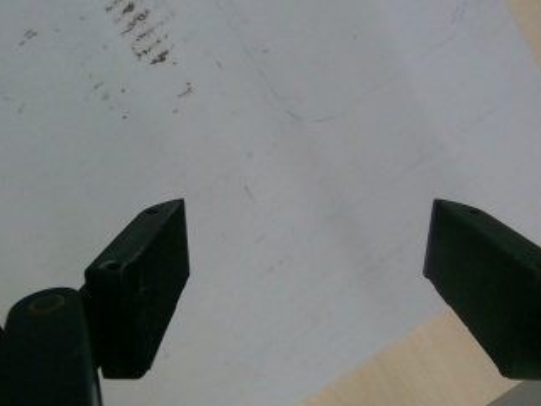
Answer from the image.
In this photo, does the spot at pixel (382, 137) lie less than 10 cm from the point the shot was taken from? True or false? false
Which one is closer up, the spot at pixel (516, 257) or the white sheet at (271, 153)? The spot at pixel (516, 257), by the look of it.
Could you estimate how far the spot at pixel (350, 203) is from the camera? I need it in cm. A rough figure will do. 31 cm, roughly.
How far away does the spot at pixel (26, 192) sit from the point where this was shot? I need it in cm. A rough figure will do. 30 cm or so.
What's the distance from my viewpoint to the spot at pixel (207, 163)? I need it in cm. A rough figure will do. Looks like 30 cm.
